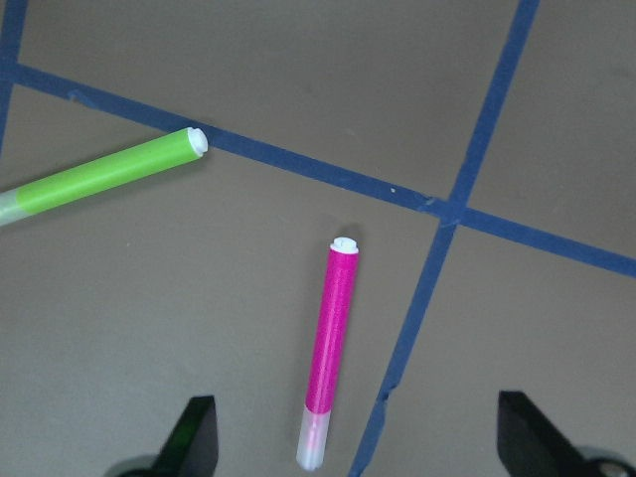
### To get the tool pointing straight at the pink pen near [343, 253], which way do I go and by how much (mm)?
Left: 0 mm / up: 41 mm.

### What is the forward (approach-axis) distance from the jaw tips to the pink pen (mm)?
81 mm.

